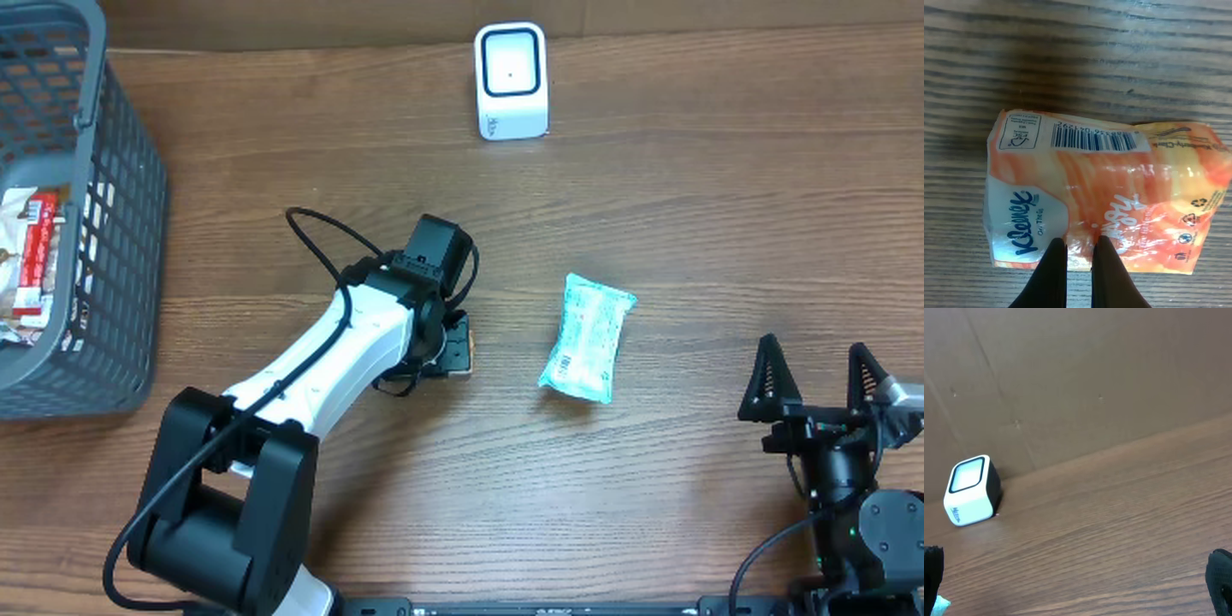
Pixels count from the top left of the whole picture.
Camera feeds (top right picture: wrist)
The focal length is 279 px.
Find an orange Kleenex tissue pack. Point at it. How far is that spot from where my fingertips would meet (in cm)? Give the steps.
Where the fingertips would meet: pixel (1072, 253), depth ≈ 9.5 cm
Orange Kleenex tissue pack: pixel (1110, 197), depth ≈ 8.2 cm
Forward = object depth - fingertip depth = 8.2 - 9.5 = -1.3 cm
Right of the fingertips ≈ 1.1 cm
Down from the fingertips ≈ -2.1 cm
Distance = sqrt(forward^2 + right^2 + down^2) = sqrt((-1.3)^2 + 1.1^2 + (-2.1)^2) = 2.7 cm
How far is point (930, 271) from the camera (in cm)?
12.9
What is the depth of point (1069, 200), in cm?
8.2
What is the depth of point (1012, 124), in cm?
8.8
